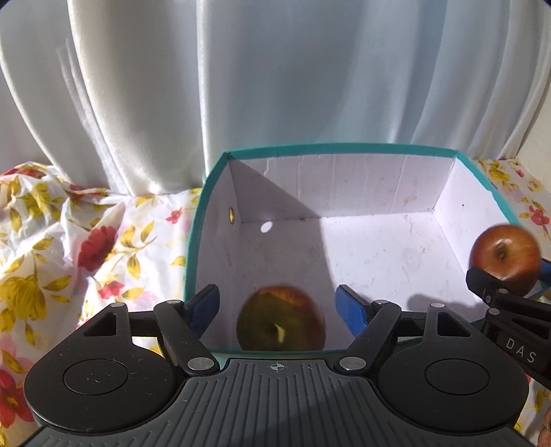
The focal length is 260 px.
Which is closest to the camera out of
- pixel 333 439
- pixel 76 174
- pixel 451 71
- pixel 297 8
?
pixel 333 439

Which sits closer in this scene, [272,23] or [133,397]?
[133,397]

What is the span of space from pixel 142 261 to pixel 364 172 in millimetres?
295

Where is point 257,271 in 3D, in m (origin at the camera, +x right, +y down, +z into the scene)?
(-0.020, 0.049, 0.280)

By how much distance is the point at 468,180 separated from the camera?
239mm

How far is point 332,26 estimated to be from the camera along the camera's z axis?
0.804 feet

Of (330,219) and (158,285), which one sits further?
(330,219)

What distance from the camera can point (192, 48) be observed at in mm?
243

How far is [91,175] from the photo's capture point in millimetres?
360

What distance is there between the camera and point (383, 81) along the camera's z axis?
1.004 feet

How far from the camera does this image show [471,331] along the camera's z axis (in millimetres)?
64

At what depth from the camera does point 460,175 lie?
0.829 ft

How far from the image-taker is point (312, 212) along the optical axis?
32.3 cm

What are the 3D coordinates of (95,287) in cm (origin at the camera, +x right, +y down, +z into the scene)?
(-23.6, 8.0, 27.1)

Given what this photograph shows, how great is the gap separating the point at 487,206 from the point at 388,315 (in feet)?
0.765

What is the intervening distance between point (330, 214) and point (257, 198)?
9.6 cm

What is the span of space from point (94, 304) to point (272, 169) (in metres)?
0.276

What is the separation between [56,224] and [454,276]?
561 millimetres

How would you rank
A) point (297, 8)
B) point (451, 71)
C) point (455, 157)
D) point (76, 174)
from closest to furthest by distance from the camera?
point (297, 8) < point (455, 157) < point (451, 71) < point (76, 174)

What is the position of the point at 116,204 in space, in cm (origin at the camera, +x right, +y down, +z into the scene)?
(-27.4, -3.9, 38.3)

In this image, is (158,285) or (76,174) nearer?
(158,285)

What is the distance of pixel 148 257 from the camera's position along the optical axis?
30.5 cm

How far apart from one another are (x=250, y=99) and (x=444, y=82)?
0.312 meters
